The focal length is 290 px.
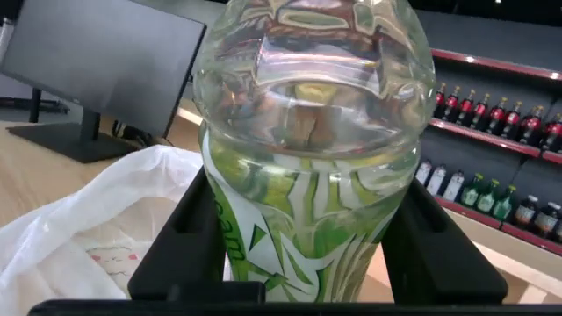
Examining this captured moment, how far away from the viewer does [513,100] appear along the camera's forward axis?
58.87 inches

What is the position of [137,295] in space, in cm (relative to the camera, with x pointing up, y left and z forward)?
(-3.1, 3.2, 6.4)

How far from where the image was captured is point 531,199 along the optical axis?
1459 mm

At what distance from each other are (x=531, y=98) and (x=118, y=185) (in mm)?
1859

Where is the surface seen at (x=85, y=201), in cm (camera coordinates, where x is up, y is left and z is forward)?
(-6.1, 26.9, 39.6)

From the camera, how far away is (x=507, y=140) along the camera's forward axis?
1404 millimetres

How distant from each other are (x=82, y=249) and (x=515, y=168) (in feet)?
6.237

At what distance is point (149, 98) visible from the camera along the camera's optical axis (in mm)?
675

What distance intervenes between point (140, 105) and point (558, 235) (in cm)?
180.2

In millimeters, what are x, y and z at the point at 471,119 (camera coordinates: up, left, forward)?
(203, -1020, 1518)

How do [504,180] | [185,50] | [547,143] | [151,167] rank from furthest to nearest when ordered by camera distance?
[504,180], [547,143], [185,50], [151,167]

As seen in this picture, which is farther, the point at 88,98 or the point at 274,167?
the point at 88,98

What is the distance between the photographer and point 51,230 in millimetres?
347

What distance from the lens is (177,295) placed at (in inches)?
2.37

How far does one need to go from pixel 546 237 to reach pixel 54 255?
6.018ft

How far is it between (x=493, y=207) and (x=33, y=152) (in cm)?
186.6

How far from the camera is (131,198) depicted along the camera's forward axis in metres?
0.479

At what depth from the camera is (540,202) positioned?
58.09 inches

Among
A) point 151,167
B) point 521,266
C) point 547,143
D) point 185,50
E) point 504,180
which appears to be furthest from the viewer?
point 504,180

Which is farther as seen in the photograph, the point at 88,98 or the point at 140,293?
the point at 88,98

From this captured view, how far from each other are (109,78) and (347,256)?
2.628 ft

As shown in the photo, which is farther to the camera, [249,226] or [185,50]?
[185,50]

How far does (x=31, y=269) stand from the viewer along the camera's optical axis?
0.314m
